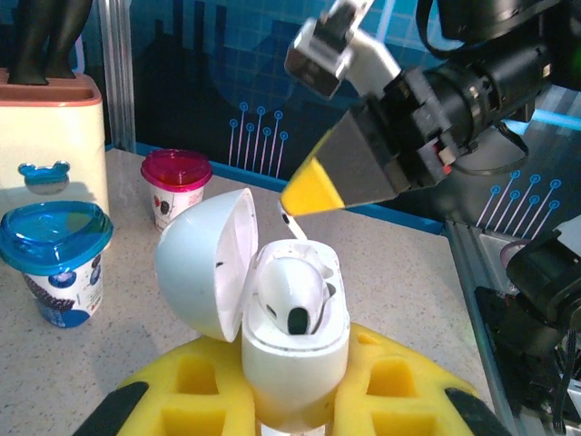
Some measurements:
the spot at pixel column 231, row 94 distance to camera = 71 centimeters
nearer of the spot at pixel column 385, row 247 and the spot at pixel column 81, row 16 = the spot at pixel column 81, row 16
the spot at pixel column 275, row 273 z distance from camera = 7 centimeters
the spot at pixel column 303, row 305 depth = 6 centimeters
